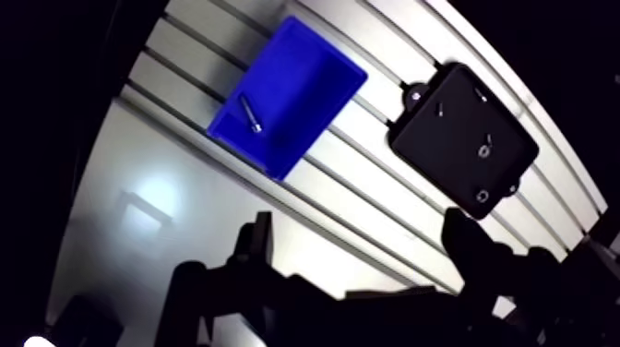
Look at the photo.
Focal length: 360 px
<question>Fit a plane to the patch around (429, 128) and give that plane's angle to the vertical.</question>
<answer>About 88°</answer>
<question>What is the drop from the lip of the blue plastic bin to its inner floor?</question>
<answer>About 7.0 cm</answer>
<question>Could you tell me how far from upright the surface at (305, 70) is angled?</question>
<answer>About 88°</answer>
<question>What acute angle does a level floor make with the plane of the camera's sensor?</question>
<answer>About 23°</answer>
